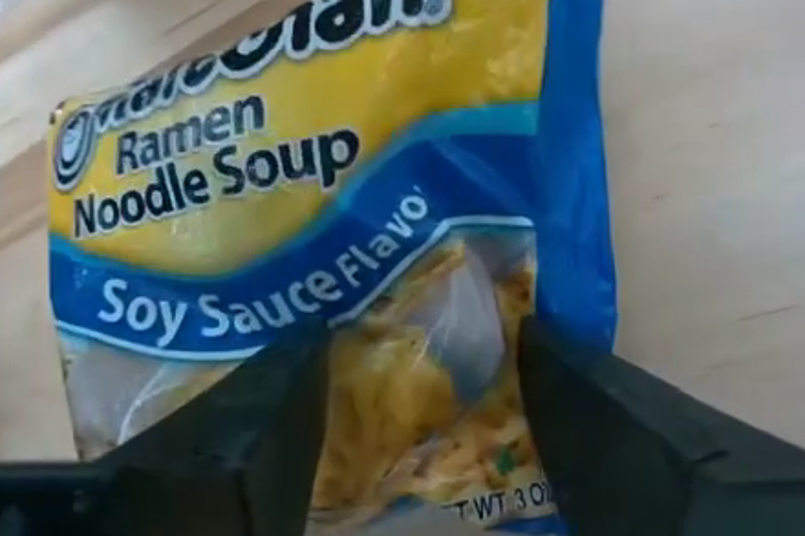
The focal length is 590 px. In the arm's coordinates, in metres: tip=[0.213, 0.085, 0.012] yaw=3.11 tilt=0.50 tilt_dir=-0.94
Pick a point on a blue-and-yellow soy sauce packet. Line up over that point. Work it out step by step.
Blue-and-yellow soy sauce packet: pixel (332, 251)
Spot straight below the gripper: (425, 341)
Gap right in the image ≈ -0.012 m
Gap up in the image ≈ 0.017 m
Image right, in the arm's axes = (cos(yaw), sin(yaw)) = (cos(3.11), sin(3.11)) = (-1.000, 0.032)
Image up, in the arm's axes = (-sin(yaw), cos(yaw)) = (-0.032, -1.000)
Move = gap right × image right + gap up × image up = -0.012 × (-1.000, 0.032) + 0.017 × (-0.032, -1.000) = (0.011, -0.017) m
Goal = tip + move = (0.213, 0.085) + (0.011, -0.017) = (0.224, 0.068) m
Length of the move = √(0.011² + (-0.017)²) = 0.02025 m
Already lined up (within 0.02 m)? 0.02025 ≥ 0.02, so no
